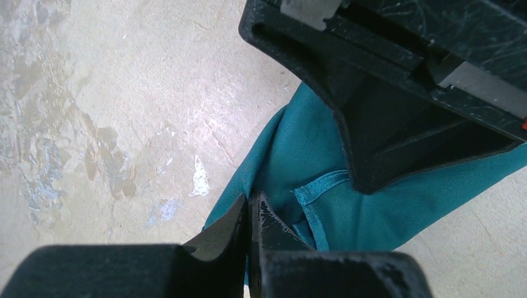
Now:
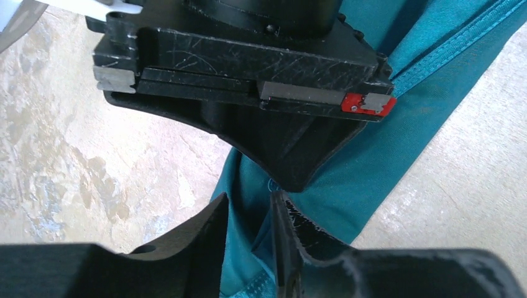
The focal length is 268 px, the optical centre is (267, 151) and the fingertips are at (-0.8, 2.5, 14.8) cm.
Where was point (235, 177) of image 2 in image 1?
[258, 173]
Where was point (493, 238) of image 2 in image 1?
[522, 278]
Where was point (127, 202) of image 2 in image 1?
[135, 180]
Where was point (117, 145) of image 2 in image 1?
[133, 118]
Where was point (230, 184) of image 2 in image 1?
[252, 179]
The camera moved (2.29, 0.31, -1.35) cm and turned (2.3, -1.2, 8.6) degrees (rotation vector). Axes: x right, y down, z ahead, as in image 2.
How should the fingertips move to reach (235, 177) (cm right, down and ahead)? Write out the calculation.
Same point in image 1: (258, 173)
Lens distortion: small
With the camera's turn undone = (258, 173) rotated by (-2.3, 1.2, -8.6) degrees = (268, 185)
Parallax in x = 268 − 235 = 33 px
Pixels from centre = 268 − 267 = 1 px
Depth = (focal length × move right − pixels from centre × move ahead) ÷ parallax = (268 × 2.29 − 1 × (-1.35)) ÷ 33 = (613.72 − (-1.35)) ÷ 33 = 615.07 ÷ 33 = 18.6 cm
Right of the camera = (x − centre x) × depth ÷ focal length = (235 − 267) × 18.6 ÷ 268 = -2.2 cm
Down from the camera = (y − centre y) × depth ÷ focal length = (177 − 151) × 18.6 ÷ 268 = 1.8 cm
Offset = (right, down, depth) − fingertips = (-2.2, 1.8, 18.6) − (-0.8, 2.5, 14.8) = (-1.4, -0.7, 3.8) cm
Would closing now pinch that exact spot? no
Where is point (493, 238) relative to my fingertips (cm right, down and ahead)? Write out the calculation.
Same point in image 1: (522, 278)
Lens distortion: small
With the camera's turn undone = (522, 278) rotated by (-2.3, 1.2, -8.6) degrees = (555, 252)
Parallax in x = 555 − 493 = 62 px
Pixels from centre = 555 − 267 = 288 px
Depth = (focal length × move right − pixels from centre × move ahead) ÷ parallax = (268 × 2.29 − 288 × (-1.35)) ÷ 62 = (613.72 − (-388.8)) ÷ 62 = 1002.52 ÷ 62 = 16.2 cm
Right of the camera ≈ 13.9 cm
Down from the camera ≈ 5.3 cm
Offset = (right, down, depth) − fingertips = (13.9, 5.3, 16.2) − (-0.8, 2.5, 14.8) = (14.7, 2.8, 1.4) cm
Would closing now pinch that exact spot? no
